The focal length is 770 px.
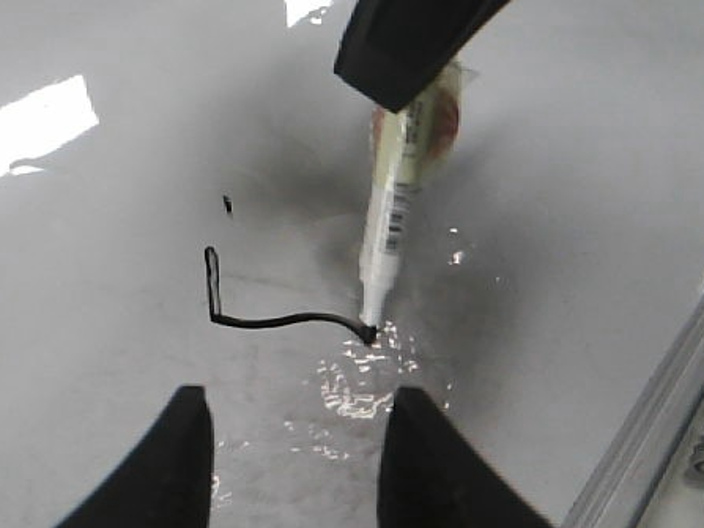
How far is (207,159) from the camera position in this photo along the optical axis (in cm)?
27.9

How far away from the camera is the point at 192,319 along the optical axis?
0.248m

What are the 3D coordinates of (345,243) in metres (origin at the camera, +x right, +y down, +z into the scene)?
(-0.002, -0.008, 0.294)

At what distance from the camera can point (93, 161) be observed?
0.835 ft

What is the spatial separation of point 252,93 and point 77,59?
0.224ft

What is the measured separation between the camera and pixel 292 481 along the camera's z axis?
0.240m

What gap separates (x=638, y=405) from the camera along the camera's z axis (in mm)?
327

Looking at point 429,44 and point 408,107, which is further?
point 408,107

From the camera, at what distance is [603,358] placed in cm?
33.4

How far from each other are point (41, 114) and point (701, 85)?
398 mm

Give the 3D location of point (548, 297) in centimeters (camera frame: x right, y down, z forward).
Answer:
(8.2, 1.4, 33.5)

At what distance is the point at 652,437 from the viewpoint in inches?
12.50

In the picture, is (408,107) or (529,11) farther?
(529,11)

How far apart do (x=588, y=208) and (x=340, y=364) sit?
0.558 ft

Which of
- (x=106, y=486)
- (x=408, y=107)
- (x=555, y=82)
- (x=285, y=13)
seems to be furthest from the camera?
(x=555, y=82)

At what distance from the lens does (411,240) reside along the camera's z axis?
0.312 metres

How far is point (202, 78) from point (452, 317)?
0.134m

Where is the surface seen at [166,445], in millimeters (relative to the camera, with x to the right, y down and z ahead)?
(-24, 23, 101)

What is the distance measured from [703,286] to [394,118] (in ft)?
0.697

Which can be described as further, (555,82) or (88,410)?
(555,82)

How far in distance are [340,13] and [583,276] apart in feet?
0.527

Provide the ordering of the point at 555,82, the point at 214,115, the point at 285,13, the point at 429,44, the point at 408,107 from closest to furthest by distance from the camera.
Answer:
1. the point at 429,44
2. the point at 408,107
3. the point at 214,115
4. the point at 285,13
5. the point at 555,82

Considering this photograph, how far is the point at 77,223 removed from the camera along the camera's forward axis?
24.2 cm
